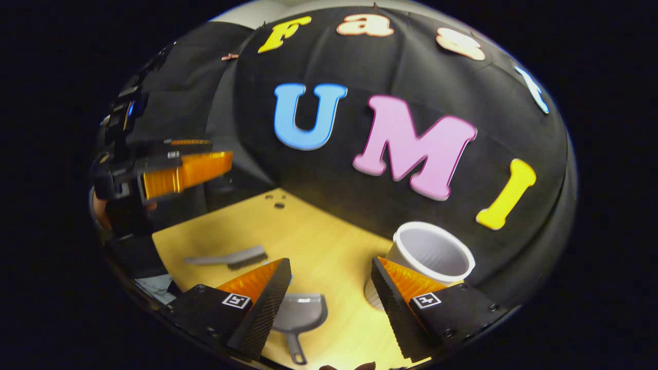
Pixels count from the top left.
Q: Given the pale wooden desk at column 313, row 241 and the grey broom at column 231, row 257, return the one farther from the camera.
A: The pale wooden desk.
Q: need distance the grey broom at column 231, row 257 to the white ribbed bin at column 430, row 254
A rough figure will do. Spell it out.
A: Fifty-seven centimetres.
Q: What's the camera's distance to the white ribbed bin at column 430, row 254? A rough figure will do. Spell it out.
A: Thirty-eight centimetres.
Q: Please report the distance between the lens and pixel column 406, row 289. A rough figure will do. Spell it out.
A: Eight centimetres.
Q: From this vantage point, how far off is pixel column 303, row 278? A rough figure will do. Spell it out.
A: Forty-three centimetres.
